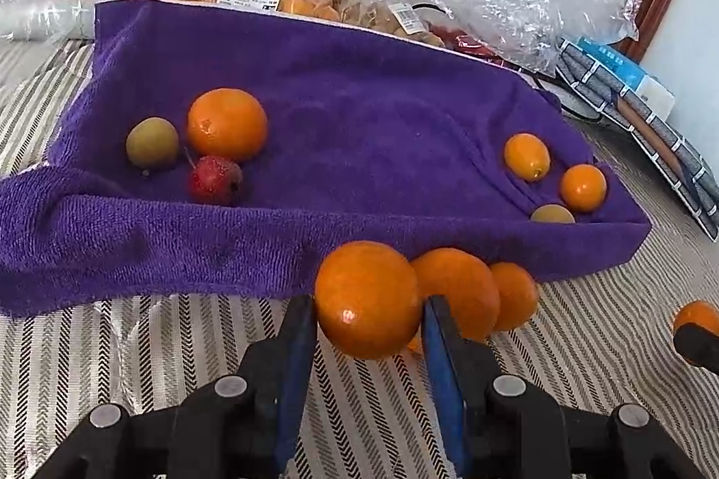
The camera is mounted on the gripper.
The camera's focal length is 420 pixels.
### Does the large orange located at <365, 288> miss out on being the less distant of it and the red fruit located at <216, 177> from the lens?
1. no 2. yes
1. no

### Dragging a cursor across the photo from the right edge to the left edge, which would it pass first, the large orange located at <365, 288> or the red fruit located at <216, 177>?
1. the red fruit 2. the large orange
2. the large orange

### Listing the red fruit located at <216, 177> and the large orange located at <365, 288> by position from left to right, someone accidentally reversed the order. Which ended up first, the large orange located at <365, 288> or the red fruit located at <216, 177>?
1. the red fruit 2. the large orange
2. the large orange

